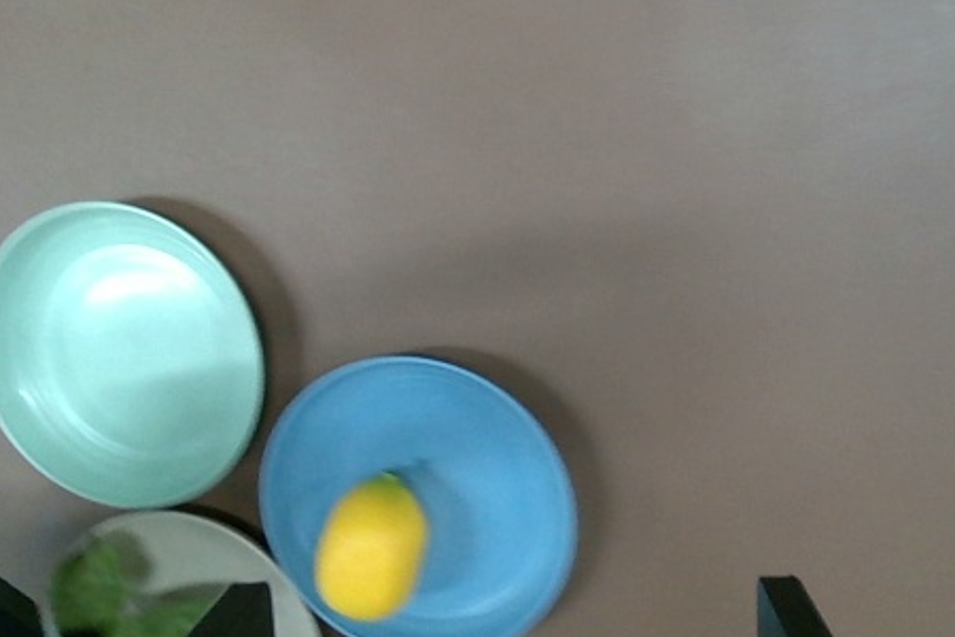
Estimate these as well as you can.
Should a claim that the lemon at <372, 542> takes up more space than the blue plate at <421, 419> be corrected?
yes

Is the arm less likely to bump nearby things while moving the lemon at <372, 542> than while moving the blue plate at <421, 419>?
yes

